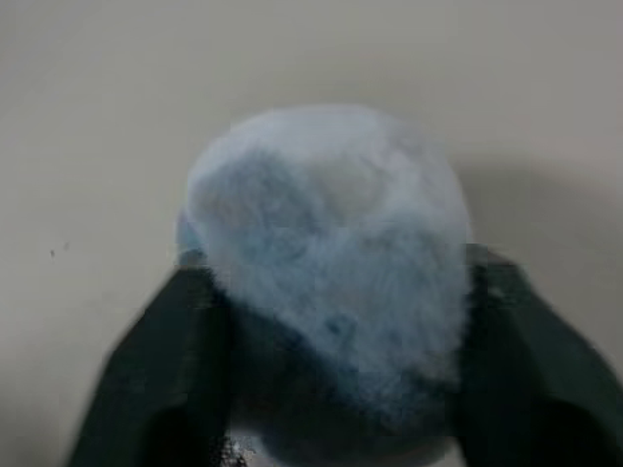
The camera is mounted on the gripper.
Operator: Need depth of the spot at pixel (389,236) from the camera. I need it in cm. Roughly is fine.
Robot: 7 centimeters.
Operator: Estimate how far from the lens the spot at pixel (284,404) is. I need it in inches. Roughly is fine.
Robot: 3 inches.
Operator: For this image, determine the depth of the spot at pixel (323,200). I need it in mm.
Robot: 70 millimeters.
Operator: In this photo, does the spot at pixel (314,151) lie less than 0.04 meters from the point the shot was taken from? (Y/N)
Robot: N.
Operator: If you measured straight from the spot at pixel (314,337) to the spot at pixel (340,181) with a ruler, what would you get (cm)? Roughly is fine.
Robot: 2 centimeters.
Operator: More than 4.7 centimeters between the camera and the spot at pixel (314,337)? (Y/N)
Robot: Y.
